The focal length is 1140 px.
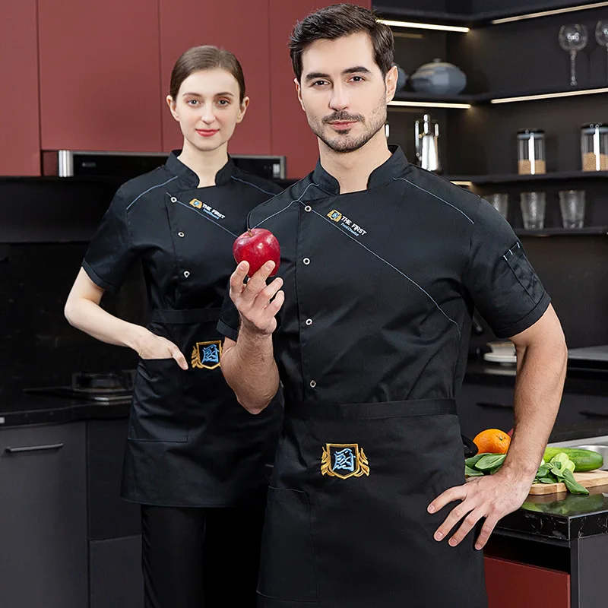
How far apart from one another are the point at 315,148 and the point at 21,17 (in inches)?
43.0

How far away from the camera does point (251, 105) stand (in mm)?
3795

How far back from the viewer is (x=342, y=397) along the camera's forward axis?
67.4 inches

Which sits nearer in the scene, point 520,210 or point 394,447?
point 394,447

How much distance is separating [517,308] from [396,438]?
10.8 inches

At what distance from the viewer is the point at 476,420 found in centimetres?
407

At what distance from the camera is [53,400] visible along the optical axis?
3393mm

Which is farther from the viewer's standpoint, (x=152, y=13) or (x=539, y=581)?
(x=152, y=13)

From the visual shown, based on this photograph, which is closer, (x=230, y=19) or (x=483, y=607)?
(x=483, y=607)

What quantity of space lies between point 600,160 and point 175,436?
237 centimetres

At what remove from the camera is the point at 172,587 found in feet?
7.80

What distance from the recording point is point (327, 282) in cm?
175

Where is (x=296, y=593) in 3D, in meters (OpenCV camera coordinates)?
(-0.01, 0.44, 1.74)

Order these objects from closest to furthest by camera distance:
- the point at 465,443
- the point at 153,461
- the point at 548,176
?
the point at 465,443
the point at 153,461
the point at 548,176

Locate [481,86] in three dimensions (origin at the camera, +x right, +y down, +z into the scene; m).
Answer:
(0.75, -0.92, 4.82)

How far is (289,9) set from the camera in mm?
3842

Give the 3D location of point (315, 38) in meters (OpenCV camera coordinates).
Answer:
(0.02, -0.41, 1.75)

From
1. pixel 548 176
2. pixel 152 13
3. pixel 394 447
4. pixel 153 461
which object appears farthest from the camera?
pixel 548 176

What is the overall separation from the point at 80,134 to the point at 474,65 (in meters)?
2.05

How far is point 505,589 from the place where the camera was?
1.87m

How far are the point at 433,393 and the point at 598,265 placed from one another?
9.54ft

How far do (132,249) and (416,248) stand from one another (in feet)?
3.28

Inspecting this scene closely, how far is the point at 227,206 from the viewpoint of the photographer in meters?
2.50
